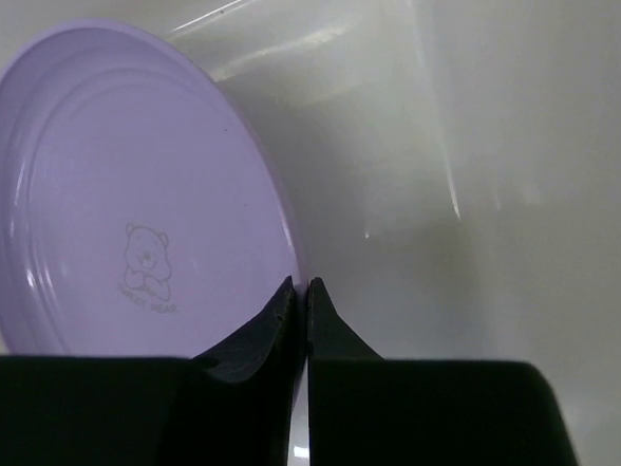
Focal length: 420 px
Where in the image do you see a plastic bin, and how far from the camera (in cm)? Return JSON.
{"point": [481, 141], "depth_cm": 15.9}
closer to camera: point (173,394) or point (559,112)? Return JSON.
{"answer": "point (173,394)"}
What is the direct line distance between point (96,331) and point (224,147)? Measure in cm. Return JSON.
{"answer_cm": 12.8}
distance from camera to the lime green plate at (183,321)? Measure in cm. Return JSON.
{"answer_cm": null}
